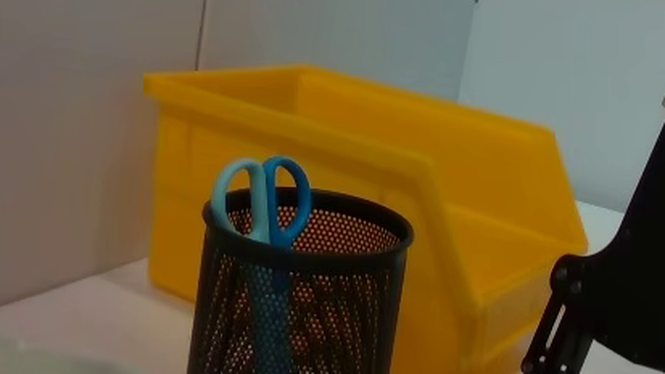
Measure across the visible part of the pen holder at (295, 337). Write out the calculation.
Actual size ≈ 7.7 cm
Edges: (195, 309), (395, 329)
Size in pixels = √((395 - 195)² + (329 - 309)²) = 201 px
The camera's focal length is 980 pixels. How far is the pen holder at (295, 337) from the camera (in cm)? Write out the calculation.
Depth = focal length × actual size / size in pixels = 980 × 7.7 / 201 = 37.5 cm
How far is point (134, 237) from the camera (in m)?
0.583
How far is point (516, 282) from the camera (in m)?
0.480
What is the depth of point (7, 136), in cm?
48.6
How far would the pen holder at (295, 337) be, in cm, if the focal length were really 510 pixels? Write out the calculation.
Depth = focal length × actual size / size in pixels = 510 × 7.7 / 201 = 19.5 cm
